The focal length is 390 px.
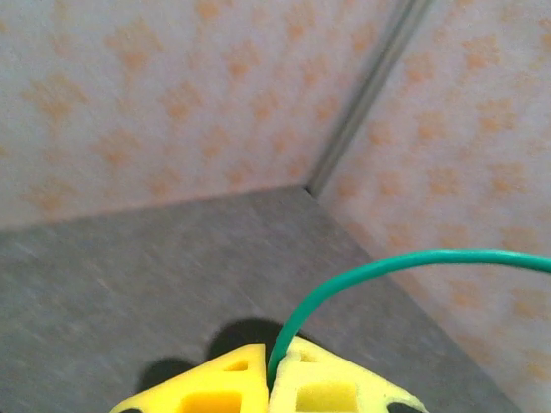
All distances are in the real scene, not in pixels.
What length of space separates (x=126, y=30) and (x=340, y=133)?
17.37 inches

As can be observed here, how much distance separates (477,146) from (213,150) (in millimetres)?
398

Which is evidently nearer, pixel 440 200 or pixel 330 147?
pixel 440 200

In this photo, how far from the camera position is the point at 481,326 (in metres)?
0.626

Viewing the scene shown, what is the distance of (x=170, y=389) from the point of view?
6.8 centimetres

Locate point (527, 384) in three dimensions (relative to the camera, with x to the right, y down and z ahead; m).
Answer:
(0.386, 0.273, 0.589)

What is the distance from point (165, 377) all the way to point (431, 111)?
0.548 meters

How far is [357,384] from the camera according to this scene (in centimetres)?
6.9

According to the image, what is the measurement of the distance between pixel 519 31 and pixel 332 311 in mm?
461

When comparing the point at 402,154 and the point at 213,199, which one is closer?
the point at 213,199

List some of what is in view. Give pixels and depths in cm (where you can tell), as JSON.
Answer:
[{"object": "bench", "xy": [107, 275], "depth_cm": 43.8}, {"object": "green cable", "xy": [434, 258]}]

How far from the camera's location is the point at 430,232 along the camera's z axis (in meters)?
0.665

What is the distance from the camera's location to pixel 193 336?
1.387ft

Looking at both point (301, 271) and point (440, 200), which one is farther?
point (440, 200)

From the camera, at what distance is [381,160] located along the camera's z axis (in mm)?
709

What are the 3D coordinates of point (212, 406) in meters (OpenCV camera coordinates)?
(-0.012, 0.038, 0.072)

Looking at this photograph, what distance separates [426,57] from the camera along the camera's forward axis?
62.6cm

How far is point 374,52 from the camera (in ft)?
2.147
